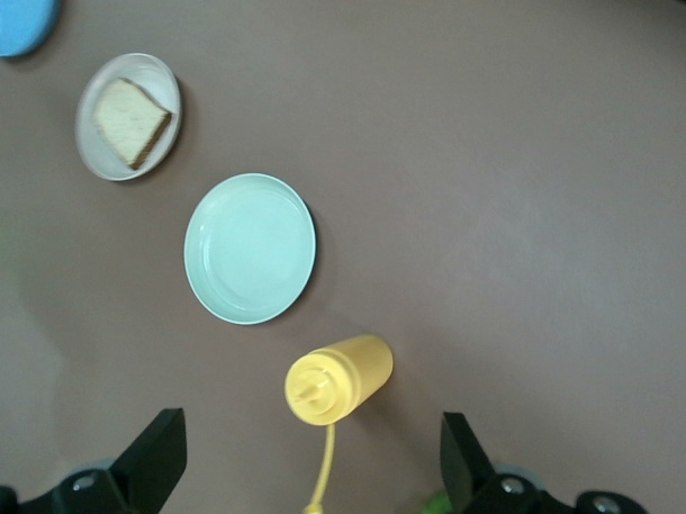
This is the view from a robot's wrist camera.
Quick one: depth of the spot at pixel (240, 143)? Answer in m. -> Depth: 0.619 m.
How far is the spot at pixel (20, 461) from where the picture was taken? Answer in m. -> 0.721 m, roughly.
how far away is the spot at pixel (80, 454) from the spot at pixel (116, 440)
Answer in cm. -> Roughly 8.0 cm.
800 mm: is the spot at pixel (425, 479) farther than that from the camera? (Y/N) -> N
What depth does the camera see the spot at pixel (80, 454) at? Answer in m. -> The depth is 0.676 m.
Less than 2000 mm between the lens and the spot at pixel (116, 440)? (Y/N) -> Y
